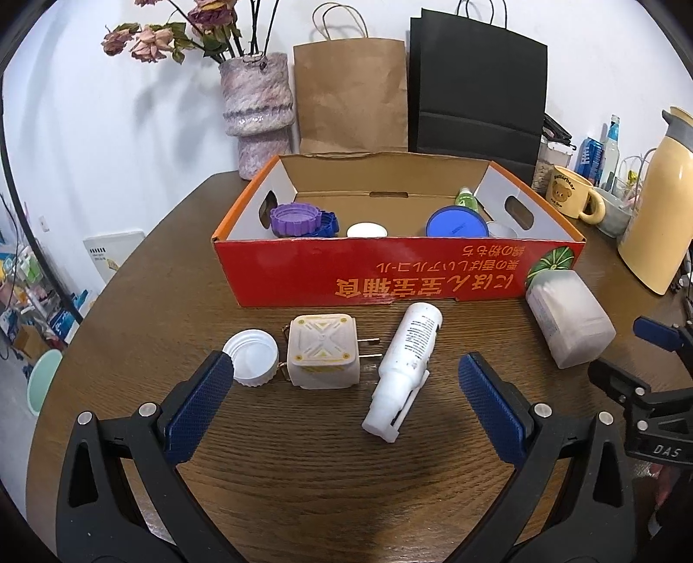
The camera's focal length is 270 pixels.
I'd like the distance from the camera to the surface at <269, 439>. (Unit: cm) Close to 13.5 centimetres.
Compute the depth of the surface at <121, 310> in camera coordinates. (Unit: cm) 21.4 centimetres.
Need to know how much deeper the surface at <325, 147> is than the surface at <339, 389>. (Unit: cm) Around 29.4 centimetres, I think.
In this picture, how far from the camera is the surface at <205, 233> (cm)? About 32.1 centimetres.
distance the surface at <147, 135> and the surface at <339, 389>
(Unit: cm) It comes to 72.3 centimetres.
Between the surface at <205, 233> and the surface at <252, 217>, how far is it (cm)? About 13.1 centimetres.
